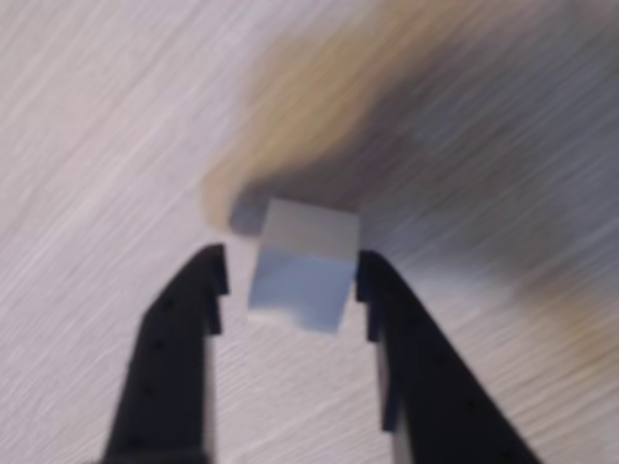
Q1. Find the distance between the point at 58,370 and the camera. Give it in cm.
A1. 14.9

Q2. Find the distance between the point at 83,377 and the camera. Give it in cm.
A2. 14.7

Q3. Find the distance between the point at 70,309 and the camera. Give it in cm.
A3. 13.7

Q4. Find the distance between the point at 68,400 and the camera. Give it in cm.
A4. 15.4

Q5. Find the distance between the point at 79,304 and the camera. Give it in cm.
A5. 13.5

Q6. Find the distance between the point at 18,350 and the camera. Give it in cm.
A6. 14.9

